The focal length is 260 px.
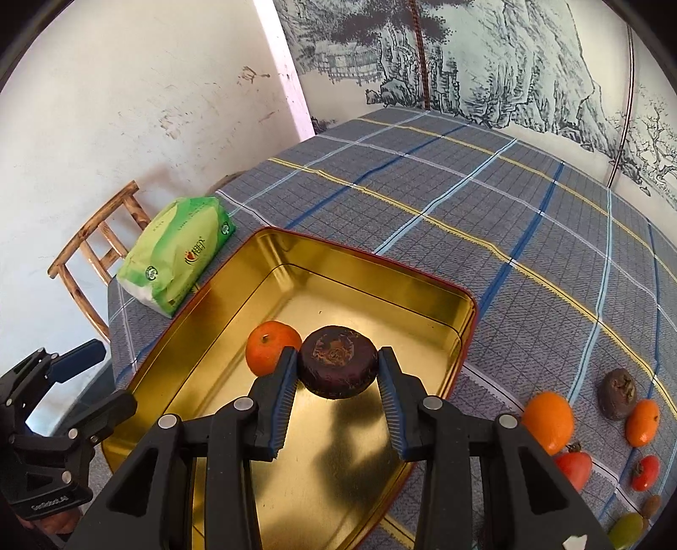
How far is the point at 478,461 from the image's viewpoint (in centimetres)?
12.0

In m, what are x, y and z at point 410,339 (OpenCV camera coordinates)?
(0.052, 0.037, 0.175)

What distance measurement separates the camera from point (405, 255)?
8.81 inches

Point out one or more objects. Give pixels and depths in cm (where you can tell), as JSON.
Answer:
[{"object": "green tissue pack", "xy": [178, 254], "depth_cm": 22.6}, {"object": "small tangerine", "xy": [643, 423]}, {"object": "green fruit", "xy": [626, 529]}, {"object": "dark purple-brown round fruit", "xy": [337, 367], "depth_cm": 10.7}]

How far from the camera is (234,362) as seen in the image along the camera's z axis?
0.19 m

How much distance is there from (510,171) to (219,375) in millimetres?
427

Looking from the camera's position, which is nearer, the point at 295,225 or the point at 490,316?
the point at 490,316

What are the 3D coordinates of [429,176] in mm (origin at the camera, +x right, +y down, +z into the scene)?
(117, -141, 295)

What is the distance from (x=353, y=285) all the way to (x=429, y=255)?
75mm

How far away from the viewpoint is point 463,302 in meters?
0.14

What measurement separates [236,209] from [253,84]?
74.0 cm

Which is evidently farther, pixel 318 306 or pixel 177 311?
pixel 177 311

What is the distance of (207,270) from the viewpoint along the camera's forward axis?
0.27 m

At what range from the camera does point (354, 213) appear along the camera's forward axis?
0.893 feet

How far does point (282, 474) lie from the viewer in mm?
135

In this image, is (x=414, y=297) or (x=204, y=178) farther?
(x=204, y=178)

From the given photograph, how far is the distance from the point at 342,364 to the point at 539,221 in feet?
0.89

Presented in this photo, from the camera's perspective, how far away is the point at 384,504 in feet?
0.27
